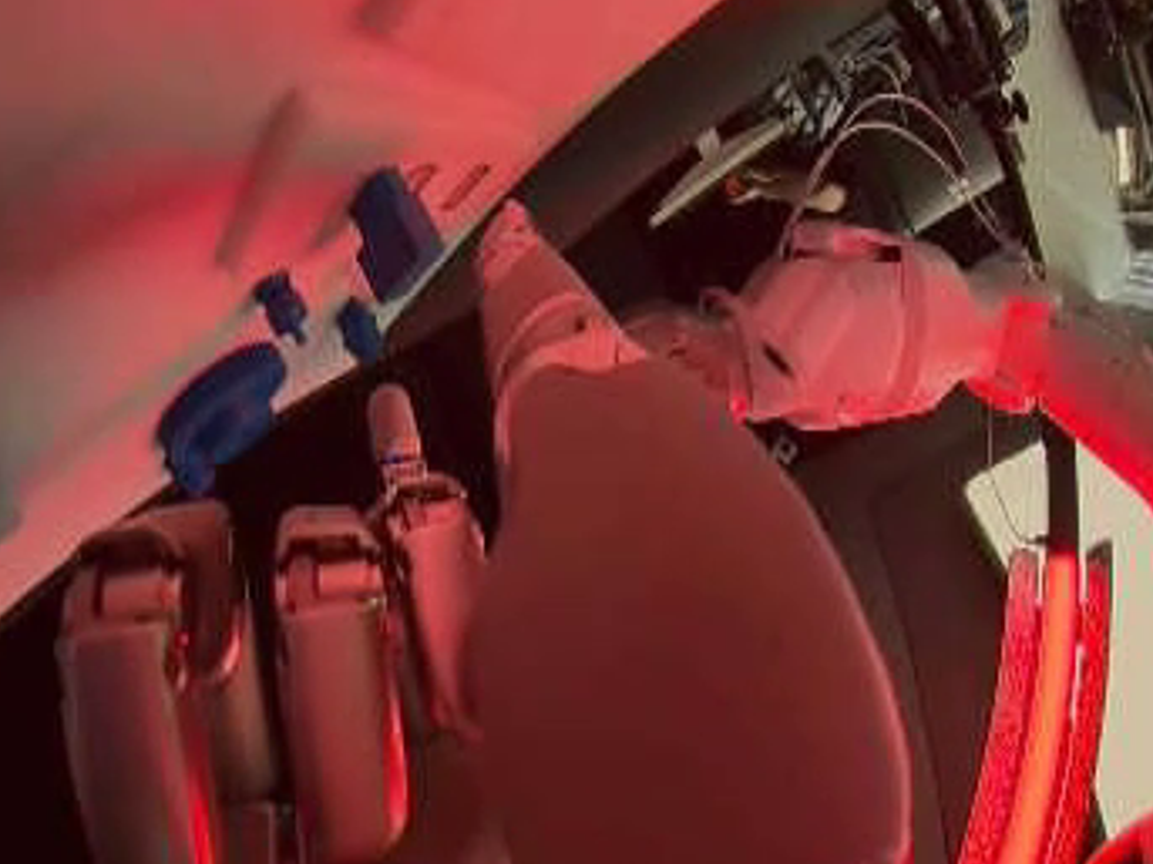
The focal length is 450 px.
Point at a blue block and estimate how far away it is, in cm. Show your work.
Position in the image: (394, 226)
Endpoints: (360, 247), (430, 212)
Apparent size = sqrt((430 - 360)**2 + (247 - 212)**2) = 78 px
True size ~ 2.1 cm
Depth = focal length * true size / apparent size = 450 * 2.1 / 78 = 12.1 cm
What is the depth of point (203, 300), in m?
0.109
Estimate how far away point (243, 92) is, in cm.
6.3
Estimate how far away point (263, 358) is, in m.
0.163
